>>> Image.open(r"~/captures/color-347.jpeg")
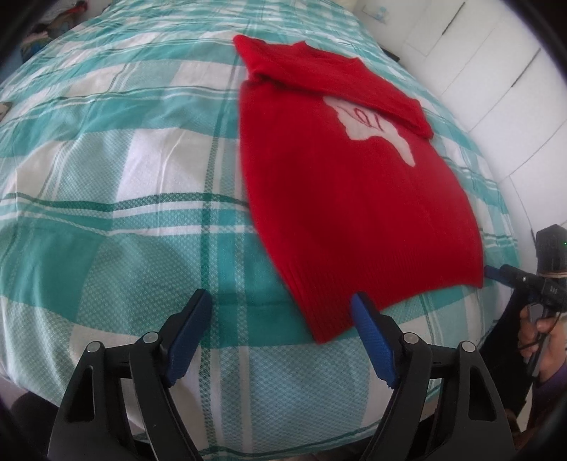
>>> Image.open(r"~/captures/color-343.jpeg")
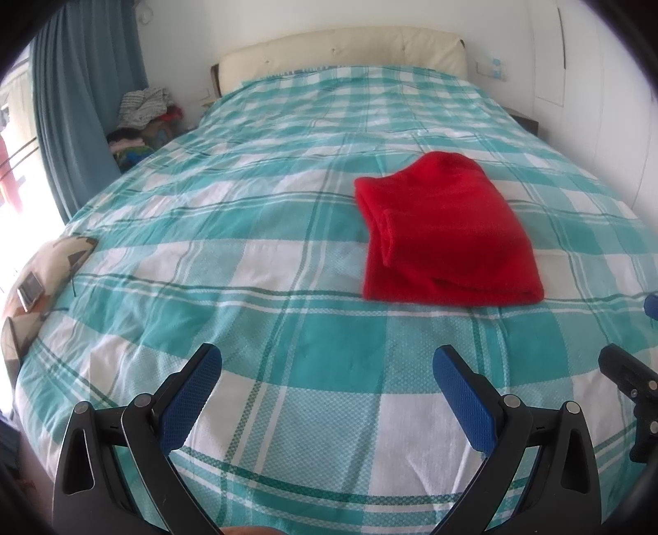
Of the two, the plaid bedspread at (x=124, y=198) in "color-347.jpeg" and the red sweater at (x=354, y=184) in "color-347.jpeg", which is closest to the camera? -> plaid bedspread
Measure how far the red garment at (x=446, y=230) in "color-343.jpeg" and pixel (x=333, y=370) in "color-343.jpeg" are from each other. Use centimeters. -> 15.1
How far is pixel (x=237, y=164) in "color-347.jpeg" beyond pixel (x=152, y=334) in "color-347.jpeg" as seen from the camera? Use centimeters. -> 9.7
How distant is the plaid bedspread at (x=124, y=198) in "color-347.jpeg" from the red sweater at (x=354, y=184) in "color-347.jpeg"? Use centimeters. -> 18.8
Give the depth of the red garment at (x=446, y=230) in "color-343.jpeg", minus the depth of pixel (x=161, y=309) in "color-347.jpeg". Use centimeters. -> 10.2
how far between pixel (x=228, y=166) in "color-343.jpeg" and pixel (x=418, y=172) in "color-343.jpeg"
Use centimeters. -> 42.1
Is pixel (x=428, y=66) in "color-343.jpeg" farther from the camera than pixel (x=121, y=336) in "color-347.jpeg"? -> Yep
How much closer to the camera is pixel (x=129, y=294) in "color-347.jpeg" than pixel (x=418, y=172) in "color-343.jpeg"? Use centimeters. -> 22.9
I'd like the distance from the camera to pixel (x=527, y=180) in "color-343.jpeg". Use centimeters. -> 33.3
